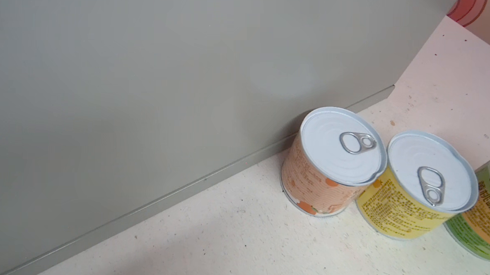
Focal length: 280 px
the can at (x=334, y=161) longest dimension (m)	0.095
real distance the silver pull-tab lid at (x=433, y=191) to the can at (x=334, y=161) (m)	0.082
